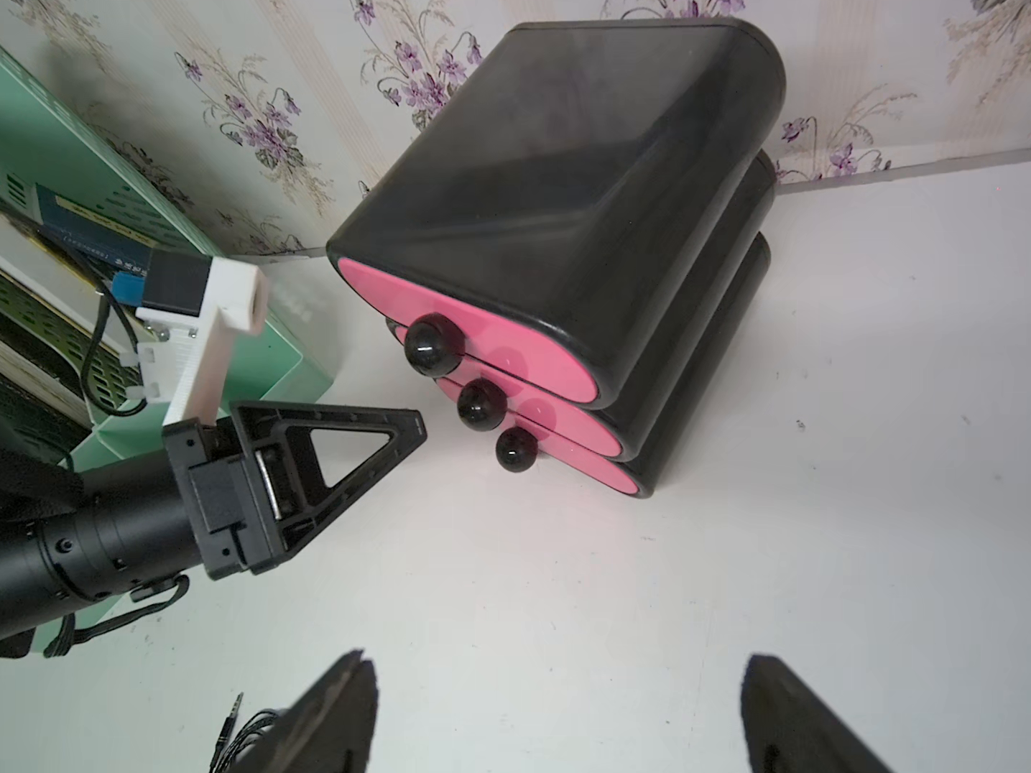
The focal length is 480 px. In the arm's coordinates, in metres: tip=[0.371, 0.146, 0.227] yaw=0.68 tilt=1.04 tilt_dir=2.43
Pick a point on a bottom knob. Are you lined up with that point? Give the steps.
Bottom knob: at (517, 446)
Spot straight below the gripper: (666, 708)
Error right in the picture ≈ -0.074 m
Error up in the picture ≈ 0.139 m
Picture right, in the arm's axes = (cos(yaw), sin(yaw)) = (cos(0.68), sin(0.68)) = (0.778, 0.629)
Picture up, in the arm's axes = (-sin(yaw), cos(yaw)) = (-0.629, 0.778)
Move = error right × picture right + error up × picture up = -0.074 × (0.778, 0.629) + 0.139 × (-0.629, 0.778) = (-0.145, 0.062) m
Goal = tip + move = (0.371, 0.146) + (-0.145, 0.062) = (0.226, 0.208) m
Length of the move = √((-0.145)² + 0.062²) = 0.158 m
Lined up (within 0.02 m)? 0.158 ≥ 0.02, so no
